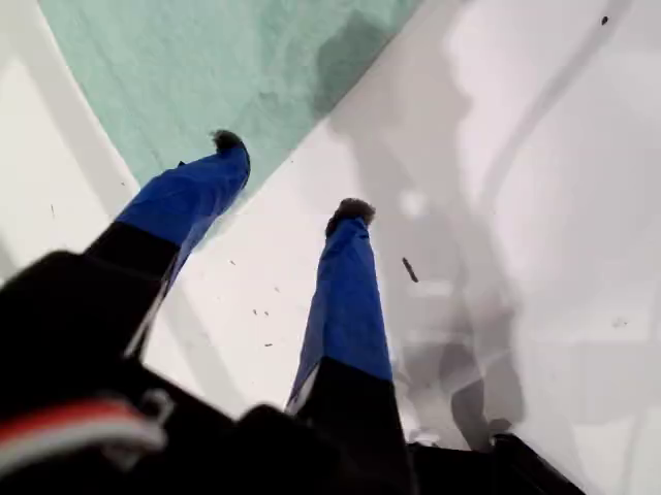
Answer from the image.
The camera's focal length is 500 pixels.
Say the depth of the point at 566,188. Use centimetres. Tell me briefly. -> The z-distance from the camera to the point at 566,188 is 19.7 centimetres.
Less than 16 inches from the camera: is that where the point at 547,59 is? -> Yes.
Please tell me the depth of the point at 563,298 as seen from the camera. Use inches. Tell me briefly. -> The distance between the lens and the point at 563,298 is 8.5 inches.
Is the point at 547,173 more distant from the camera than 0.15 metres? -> Yes.
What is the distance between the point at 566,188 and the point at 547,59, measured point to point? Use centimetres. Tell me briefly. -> The distance separating the point at 566,188 and the point at 547,59 is roughly 4.9 centimetres.
